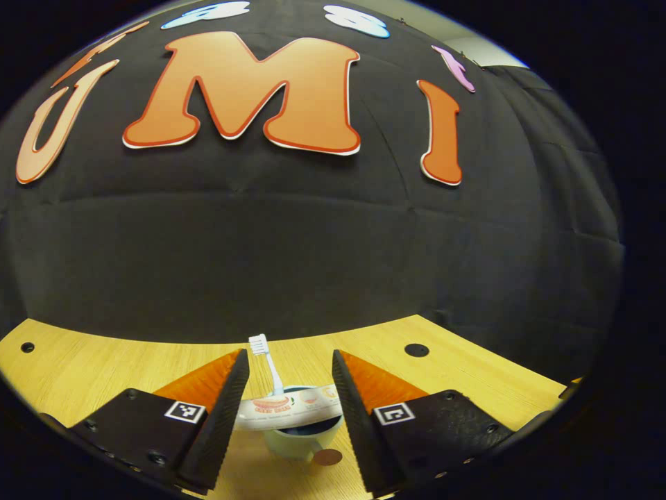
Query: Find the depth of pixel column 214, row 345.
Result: 346 mm
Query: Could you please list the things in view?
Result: There are gripper jaws with square markers, a toothbrush, a cup, a white tube, a wooden tabletop, a dark cloth and colourful letters.
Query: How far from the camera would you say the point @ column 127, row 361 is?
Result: 212 mm
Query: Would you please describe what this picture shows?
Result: A wide-angle view shows a two-jawed gripper holding a toothpaste-like tube near a cup and a white toothbrush on a pale wooden surface, with colourful letters on a dark cloth behind.
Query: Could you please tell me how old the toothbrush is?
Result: The photo can't show its age.
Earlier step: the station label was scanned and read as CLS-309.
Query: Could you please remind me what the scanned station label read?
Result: It read CLS-309.
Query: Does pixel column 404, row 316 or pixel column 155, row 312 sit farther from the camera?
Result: pixel column 404, row 316
